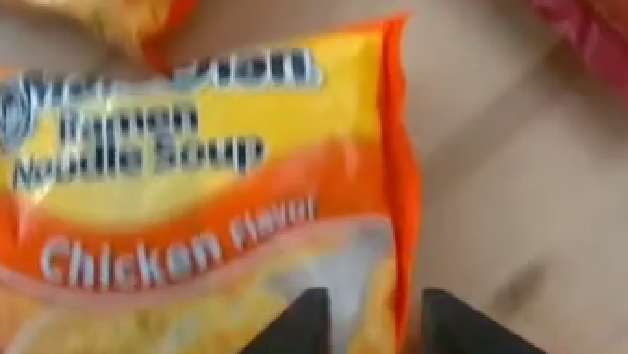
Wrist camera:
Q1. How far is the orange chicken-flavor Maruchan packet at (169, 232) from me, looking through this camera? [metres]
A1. 0.142

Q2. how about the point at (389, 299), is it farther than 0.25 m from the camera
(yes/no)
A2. No.

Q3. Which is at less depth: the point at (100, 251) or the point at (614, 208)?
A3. point at (100, 251)

